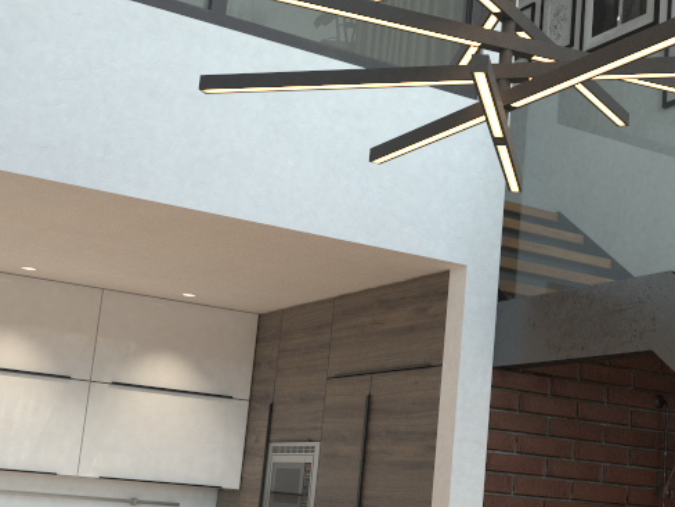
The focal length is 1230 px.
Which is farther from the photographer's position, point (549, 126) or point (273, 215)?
point (549, 126)

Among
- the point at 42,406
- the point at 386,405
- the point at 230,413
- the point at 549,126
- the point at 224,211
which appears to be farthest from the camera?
the point at 230,413

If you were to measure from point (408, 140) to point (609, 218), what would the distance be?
249 cm

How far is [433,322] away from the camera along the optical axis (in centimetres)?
511

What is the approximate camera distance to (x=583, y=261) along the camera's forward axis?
181 inches

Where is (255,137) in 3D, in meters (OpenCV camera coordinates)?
(-0.30, -0.43, 4.60)

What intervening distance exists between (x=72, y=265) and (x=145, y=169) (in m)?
1.57

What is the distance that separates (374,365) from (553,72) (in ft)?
12.5

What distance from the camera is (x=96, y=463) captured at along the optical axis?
20.6 feet

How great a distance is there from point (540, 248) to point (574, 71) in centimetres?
316

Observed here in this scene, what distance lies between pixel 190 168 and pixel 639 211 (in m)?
1.62

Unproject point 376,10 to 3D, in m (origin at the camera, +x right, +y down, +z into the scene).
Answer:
(0.06, -0.37, 1.88)

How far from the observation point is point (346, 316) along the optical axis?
230 inches

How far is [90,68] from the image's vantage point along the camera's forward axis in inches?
171

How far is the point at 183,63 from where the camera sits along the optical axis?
4.51 meters

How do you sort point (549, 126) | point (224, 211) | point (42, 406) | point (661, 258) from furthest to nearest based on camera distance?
point (42, 406)
point (549, 126)
point (224, 211)
point (661, 258)

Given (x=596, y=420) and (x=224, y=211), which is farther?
(x=596, y=420)

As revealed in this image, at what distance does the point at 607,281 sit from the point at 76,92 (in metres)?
1.99

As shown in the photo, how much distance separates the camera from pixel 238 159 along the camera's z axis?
15.0 feet

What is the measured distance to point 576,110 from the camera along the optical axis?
481cm

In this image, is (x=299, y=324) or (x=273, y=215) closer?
(x=273, y=215)

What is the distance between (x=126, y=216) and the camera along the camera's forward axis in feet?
15.4

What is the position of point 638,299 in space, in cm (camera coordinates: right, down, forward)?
(105, 16, 420)
